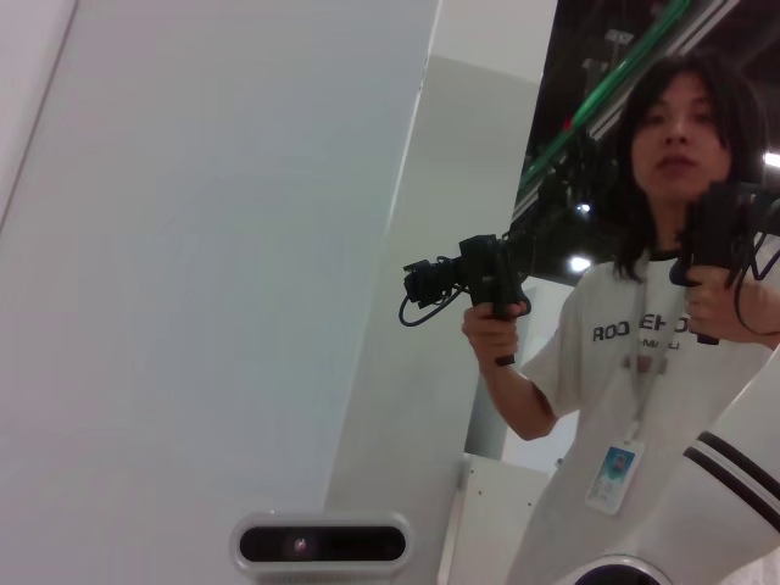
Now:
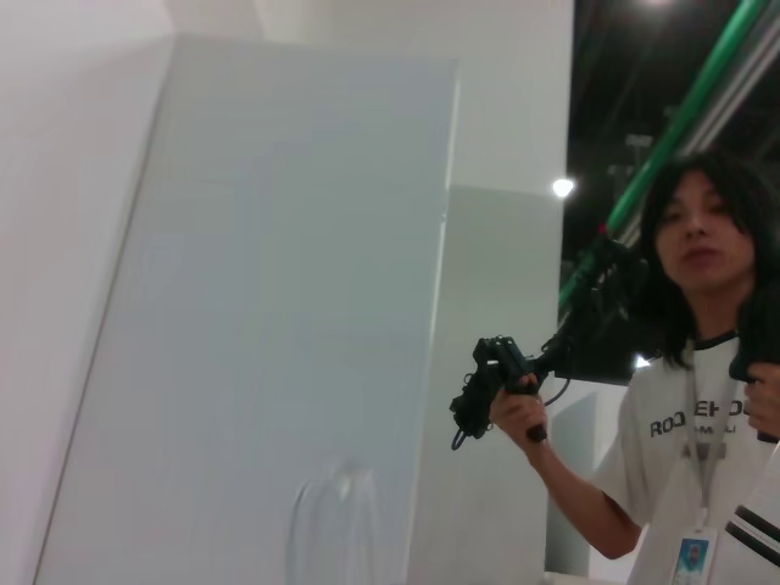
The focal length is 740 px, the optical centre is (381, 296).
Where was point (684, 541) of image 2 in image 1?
[611, 449]
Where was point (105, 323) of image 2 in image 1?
[29, 157]
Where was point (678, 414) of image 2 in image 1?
[622, 324]
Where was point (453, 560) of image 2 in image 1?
[378, 435]
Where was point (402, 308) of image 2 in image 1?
[363, 184]
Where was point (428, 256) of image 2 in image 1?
[398, 130]
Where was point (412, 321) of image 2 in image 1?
[372, 199]
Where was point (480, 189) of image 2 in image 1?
[455, 64]
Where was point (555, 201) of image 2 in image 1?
[530, 89]
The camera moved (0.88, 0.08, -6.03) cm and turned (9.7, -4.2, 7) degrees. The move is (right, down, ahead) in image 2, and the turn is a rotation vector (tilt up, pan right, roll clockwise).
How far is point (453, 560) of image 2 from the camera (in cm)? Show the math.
Match in image 1: (378, 435)
Lens distortion: small
Without the rotation = (378, 435) rotated by (-9.7, 4.2, -7) degrees = (459, 567)
Disparity in y = 567 - 560 = 7 px, too small to triangulate
Depth by eye: about 180.7 cm
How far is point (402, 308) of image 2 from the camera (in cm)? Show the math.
Match in image 1: (363, 184)
Lens distortion: small
Without the rotation = (363, 184) rotated by (-9.7, 4.2, -7) degrees = (411, 310)
Disparity in x = 411 - 402 = 9 px, too small to triangulate
Depth by eye: about 89.5 cm
